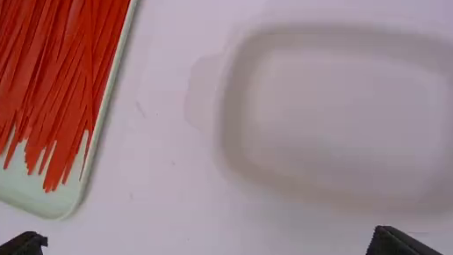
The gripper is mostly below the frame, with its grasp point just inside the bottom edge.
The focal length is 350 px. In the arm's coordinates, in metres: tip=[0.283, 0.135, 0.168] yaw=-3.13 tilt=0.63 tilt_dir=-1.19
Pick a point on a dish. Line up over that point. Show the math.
Dish: at (345, 120)
Spot straight below the gripper: (270, 193)
Error right in the image ≈ 0.063 m
Error up in the image ≈ 0.059 m
Image right, in the arm's axes = (cos(yaw), sin(yaw)) = (cos(-3.13), sin(-3.13)) = (-1.000, -0.012)
Image up, in the arm's axes = (-sin(yaw), cos(yaw)) = (0.012, -1.000)
Move = error right * image right + error up * image up = 0.063 * (-1.000, -0.012) + 0.059 * (0.012, -1.000) = (-0.062, -0.060) m
Target = tip + move = (0.283, 0.135) + (-0.062, -0.060) = (0.221, 0.075) m
Length of the move = sqrt((-0.062)^2 + (-0.060)^2) = 0.086 m
Lined up already (within 0.02 m)? 0.086 >= 0.02, so no
